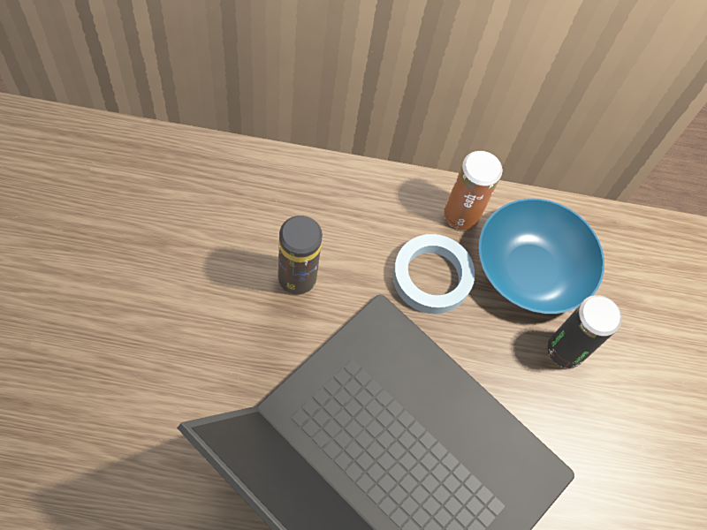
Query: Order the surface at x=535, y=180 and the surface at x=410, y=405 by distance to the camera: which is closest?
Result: surface at x=410, y=405
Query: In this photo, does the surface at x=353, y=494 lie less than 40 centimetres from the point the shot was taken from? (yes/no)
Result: No
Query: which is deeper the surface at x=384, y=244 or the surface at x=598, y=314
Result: surface at x=384, y=244
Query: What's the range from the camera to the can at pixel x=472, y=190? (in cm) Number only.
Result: 107.0
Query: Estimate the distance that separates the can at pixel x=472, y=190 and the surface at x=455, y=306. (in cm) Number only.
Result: 16.0
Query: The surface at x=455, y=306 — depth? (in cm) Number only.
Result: 110.6
